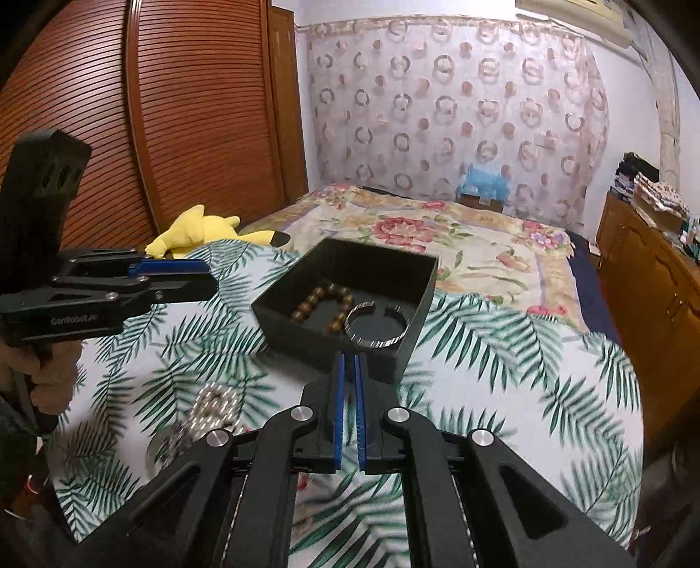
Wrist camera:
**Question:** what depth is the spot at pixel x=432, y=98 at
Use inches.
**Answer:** 57.7in

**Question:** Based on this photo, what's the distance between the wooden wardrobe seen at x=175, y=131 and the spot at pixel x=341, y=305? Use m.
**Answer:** 0.978m

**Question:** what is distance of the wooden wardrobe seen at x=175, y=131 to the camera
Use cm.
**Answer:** 70.7cm

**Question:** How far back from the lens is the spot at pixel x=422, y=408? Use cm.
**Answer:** 19.1cm

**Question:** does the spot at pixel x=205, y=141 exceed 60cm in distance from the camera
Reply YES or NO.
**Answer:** YES

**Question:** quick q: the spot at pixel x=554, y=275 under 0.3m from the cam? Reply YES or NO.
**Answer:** NO

